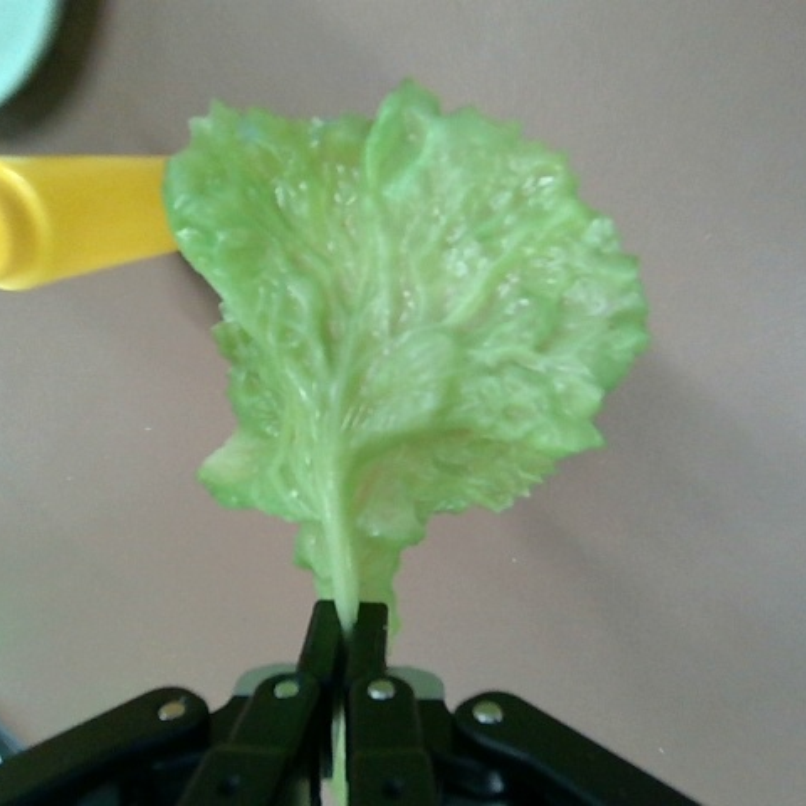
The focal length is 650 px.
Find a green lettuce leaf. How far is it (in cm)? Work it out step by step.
Location: (435, 314)
Opposite edges: (216, 102), (517, 495)
Size in pixels = sqrt((517 - 216)**2 + (495 - 102)**2) = 495 px
Actual size ~ 13.1 cm
Depth = focal length * actual size / size in pixels = 650 * 13.1 / 495 = 17.2 cm
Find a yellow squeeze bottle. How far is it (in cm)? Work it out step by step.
Location: (2, 222)
Opposite edges: (15, 157), (15, 289)
Size in pixels = 289 - 157 = 132 px
Actual size ~ 4.7 cm
Depth = focal length * actual size / size in pixels = 650 * 4.7 / 132 = 23.1 cm
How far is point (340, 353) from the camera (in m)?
0.162
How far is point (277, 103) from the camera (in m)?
0.324
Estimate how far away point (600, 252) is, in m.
0.151
